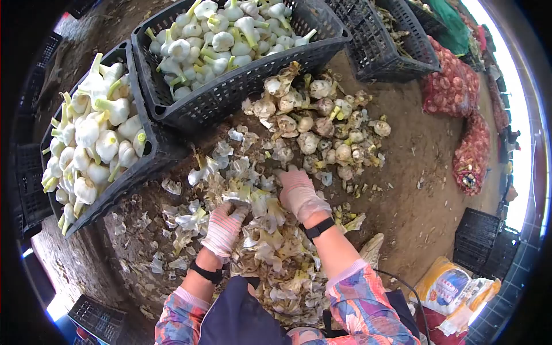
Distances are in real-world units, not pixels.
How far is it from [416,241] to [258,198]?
2.708 ft

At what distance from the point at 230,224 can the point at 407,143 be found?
0.697 meters

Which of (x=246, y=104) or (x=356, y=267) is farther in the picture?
(x=246, y=104)

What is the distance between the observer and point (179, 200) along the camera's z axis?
0.470m

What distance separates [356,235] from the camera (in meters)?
0.583

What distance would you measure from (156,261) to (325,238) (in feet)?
1.755

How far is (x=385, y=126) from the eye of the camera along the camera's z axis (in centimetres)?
49.7

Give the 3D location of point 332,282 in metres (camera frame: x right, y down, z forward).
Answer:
(0.113, 0.226, 0.308)

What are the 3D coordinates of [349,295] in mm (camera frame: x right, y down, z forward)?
(128, 218, 243)

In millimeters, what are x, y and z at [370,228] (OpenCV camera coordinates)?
(364, 215, 615)

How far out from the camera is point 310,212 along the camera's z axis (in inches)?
14.72

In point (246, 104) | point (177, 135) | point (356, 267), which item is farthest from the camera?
point (246, 104)

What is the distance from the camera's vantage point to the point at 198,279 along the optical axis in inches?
11.10

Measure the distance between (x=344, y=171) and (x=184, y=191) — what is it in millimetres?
489

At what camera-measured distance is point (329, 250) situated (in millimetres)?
336

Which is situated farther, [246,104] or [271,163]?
[271,163]

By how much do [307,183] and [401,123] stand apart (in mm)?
479

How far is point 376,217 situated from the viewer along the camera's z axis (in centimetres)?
61.8

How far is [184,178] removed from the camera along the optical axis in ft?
1.580

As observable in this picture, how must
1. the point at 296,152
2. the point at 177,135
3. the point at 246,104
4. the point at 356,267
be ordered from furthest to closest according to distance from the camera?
1. the point at 296,152
2. the point at 246,104
3. the point at 177,135
4. the point at 356,267

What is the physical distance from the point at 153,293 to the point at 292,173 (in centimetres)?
68.6

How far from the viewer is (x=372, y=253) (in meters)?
0.548
